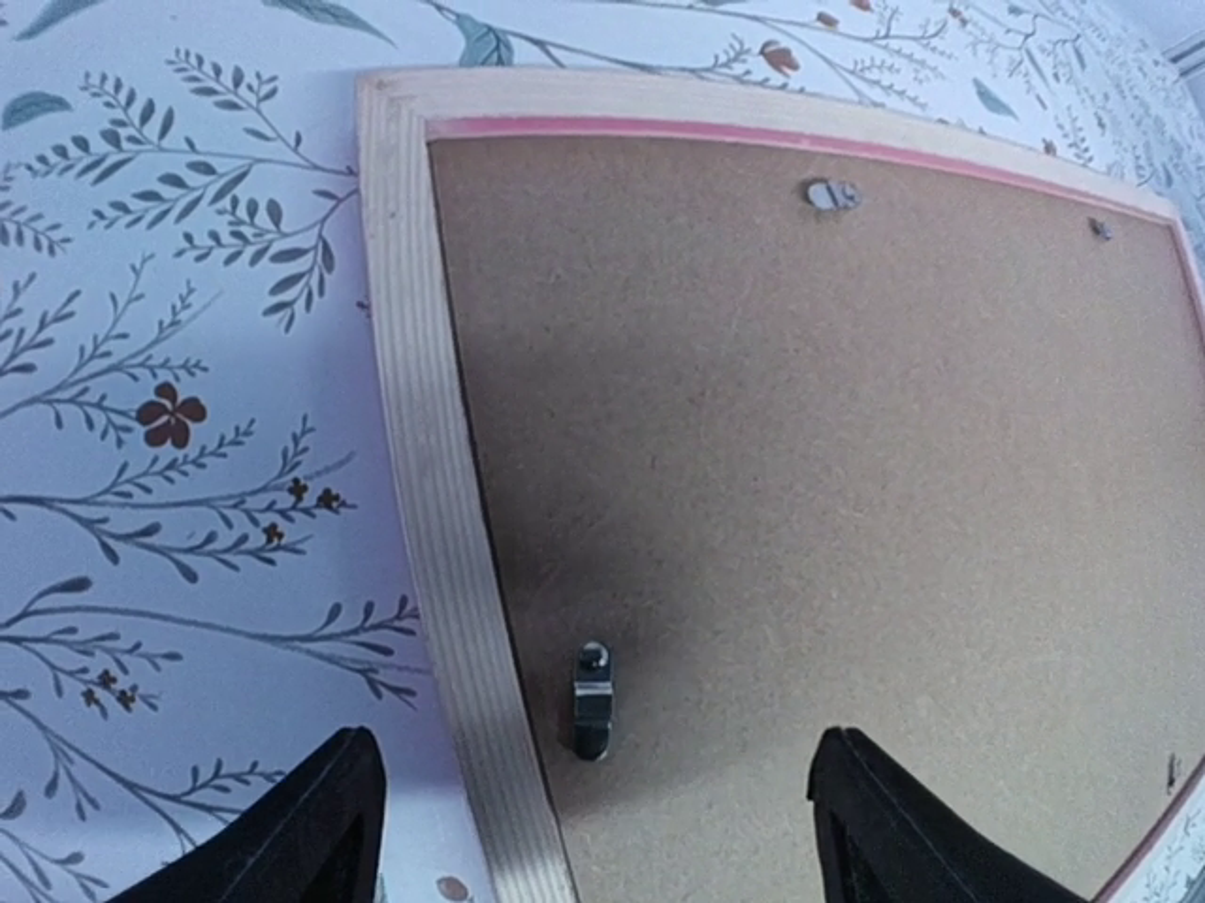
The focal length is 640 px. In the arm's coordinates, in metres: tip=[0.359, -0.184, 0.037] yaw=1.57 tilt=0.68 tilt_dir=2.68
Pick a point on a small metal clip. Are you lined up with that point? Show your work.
Small metal clip: at (592, 668)
Where the gripper would land if it went straight down: (553, 723)
Error right in the image: about 0.008 m
Error up in the image: about 0.011 m
Image right, in the arm's axes = (cos(yaw), sin(yaw)) = (cos(1.57), sin(1.57)) = (0.001, 1.000)
Image up, in the arm's axes = (-sin(yaw), cos(yaw)) = (-1.000, 0.001)
Move = error right * image right + error up * image up = 0.008 * (0.001, 1.000) + 0.011 * (-1.000, 0.001) = (-0.011, 0.008) m
Target = tip + move = (0.359, -0.184) + (-0.011, 0.008) = (0.348, -0.176) m
Length of the move = sqrt((-0.011)^2 + 0.008^2) = 0.014 m
Lined up (within 0.02 m)? 0.014 < 0.02, so yes
